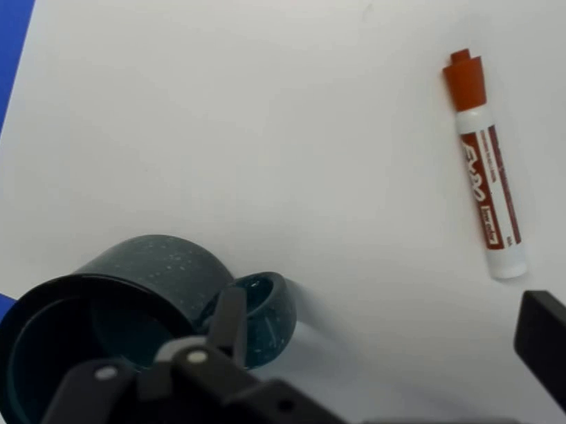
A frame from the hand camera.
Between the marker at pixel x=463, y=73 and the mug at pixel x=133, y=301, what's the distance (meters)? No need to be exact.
0.19 meters.
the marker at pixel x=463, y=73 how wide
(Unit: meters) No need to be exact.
0.02 meters.
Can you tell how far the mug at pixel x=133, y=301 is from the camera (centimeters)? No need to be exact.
21 centimeters.
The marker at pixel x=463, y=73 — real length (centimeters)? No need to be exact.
13 centimeters.
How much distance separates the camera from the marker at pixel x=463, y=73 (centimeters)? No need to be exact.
25 centimeters.
